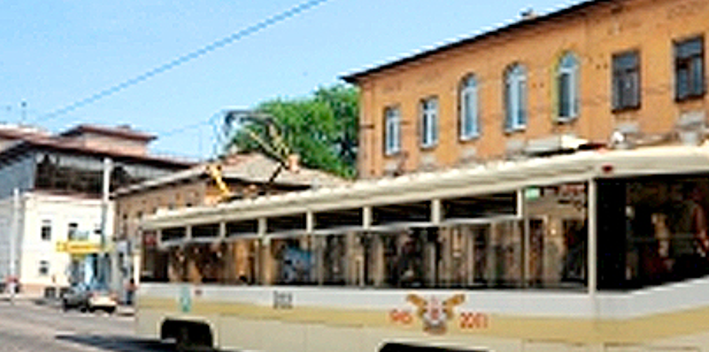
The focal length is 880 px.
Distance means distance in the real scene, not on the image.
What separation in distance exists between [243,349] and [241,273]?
3.98 feet

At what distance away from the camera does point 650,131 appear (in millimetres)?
23121

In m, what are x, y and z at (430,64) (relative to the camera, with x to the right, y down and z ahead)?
(2.63, -3.87, 30.50)

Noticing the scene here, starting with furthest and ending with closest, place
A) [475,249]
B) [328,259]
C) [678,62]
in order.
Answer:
[678,62]
[328,259]
[475,249]

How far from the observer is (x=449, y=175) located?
1064 centimetres

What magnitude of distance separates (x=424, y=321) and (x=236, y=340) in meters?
4.72

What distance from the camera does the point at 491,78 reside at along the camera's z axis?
91.6ft

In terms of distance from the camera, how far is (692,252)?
27.3 ft

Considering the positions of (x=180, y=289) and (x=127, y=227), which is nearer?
(x=180, y=289)

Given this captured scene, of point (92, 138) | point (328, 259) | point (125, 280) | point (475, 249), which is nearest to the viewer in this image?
point (475, 249)

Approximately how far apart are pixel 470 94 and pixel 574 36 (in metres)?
4.54

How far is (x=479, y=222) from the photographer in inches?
394

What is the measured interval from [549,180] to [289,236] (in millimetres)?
4911

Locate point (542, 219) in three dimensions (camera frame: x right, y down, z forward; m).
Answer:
(2.03, 0.46, 9.36)

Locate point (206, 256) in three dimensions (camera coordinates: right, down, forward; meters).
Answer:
(-2.55, 1.39, 15.29)

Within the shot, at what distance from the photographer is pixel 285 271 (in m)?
13.1

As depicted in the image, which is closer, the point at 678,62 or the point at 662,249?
the point at 662,249

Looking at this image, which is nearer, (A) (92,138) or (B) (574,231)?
(B) (574,231)

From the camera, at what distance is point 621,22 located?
2401 centimetres

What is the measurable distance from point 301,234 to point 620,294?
546 cm

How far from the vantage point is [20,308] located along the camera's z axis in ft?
128

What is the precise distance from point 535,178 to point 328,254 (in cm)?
379

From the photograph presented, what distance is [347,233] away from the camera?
11.9 metres
